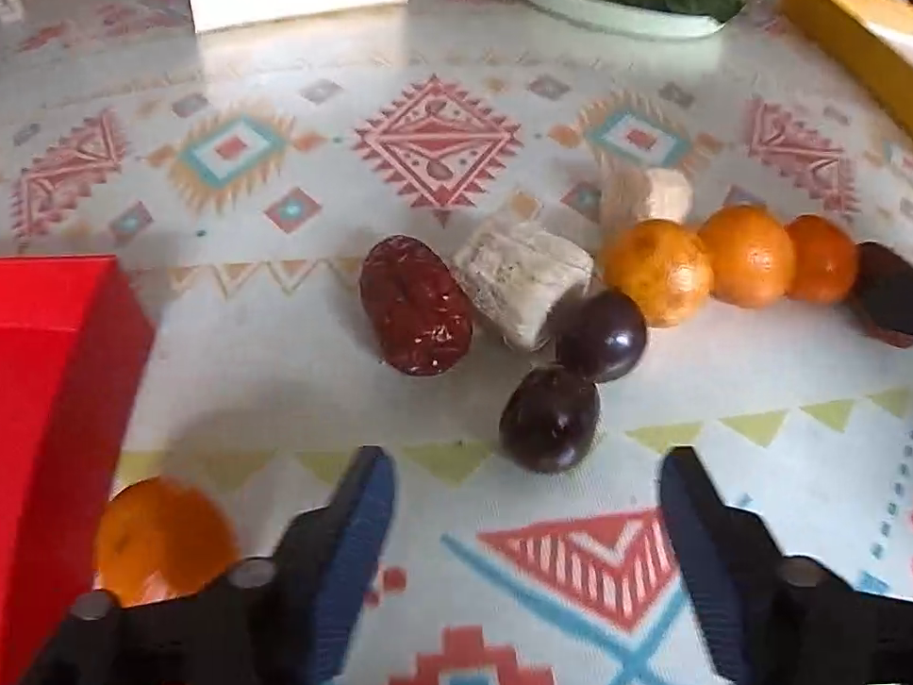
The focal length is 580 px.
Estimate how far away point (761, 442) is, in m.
0.163
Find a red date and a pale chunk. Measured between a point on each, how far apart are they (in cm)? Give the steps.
Red date: pixel (417, 318), depth ≈ 15.0 cm
Pale chunk: pixel (521, 280), depth ≈ 15.3 cm
Gap across the image ≈ 2.9 cm
Depth gap = 15.3 − 15.0 = 0.3 cm
Total distance = √(gap across the image² + depth gap²) = √(2.9² + 0.3²) = 2.9 cm
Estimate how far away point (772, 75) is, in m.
0.335
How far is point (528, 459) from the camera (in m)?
0.138
